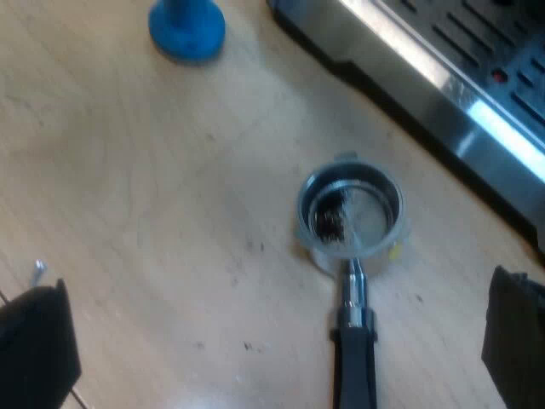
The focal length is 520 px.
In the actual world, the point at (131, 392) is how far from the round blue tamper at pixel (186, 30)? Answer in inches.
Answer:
8.6
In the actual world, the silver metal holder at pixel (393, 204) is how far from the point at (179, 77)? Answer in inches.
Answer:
6.5
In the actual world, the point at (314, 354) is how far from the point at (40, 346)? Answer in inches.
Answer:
8.5
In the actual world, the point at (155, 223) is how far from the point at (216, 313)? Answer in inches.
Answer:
2.6
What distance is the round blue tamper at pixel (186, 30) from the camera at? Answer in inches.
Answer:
13.1
